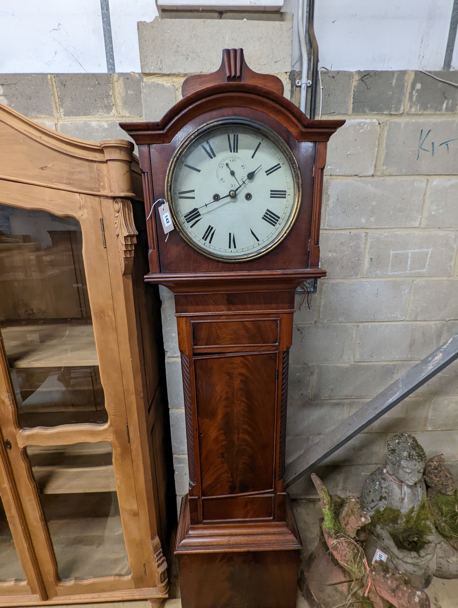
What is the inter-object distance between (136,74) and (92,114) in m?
0.21

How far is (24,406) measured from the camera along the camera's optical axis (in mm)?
966

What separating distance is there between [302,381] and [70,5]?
5.48 ft

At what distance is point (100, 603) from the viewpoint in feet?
3.67

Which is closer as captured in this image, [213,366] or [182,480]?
[213,366]

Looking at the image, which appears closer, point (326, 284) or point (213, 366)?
point (213, 366)

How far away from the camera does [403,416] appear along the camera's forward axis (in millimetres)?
1427

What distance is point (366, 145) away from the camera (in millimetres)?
1132

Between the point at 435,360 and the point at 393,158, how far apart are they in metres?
0.80

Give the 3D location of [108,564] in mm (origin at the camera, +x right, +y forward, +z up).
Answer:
(-440, 1104, -955)

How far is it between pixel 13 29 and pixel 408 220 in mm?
1612

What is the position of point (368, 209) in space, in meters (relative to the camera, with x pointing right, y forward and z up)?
(0.55, 1.18, 0.37)

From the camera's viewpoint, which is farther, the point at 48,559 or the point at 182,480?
the point at 182,480

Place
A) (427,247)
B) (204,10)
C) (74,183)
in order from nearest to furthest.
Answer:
(74,183) < (204,10) < (427,247)

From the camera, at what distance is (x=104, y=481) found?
3.43 ft

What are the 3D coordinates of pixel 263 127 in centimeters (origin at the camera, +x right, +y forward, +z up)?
(8, 71, 41)

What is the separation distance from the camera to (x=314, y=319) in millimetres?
1276

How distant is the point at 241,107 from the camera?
71 cm

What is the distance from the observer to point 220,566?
3.37ft

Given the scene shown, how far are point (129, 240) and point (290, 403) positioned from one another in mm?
998

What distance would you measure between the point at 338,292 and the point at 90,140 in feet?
3.60

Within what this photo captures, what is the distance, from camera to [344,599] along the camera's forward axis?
1074 millimetres

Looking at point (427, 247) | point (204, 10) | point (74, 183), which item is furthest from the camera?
point (427, 247)
